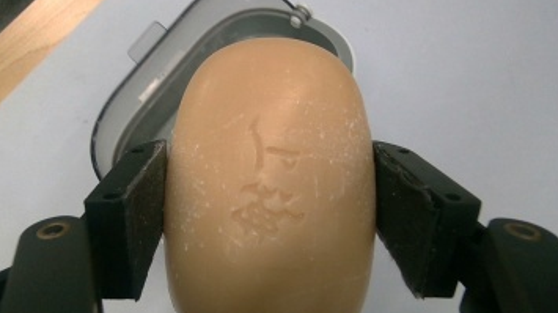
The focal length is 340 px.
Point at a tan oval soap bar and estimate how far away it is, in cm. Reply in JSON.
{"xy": [269, 205], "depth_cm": 7.5}
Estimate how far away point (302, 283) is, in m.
0.076
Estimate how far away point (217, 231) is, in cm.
7.6
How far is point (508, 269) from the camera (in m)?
0.058
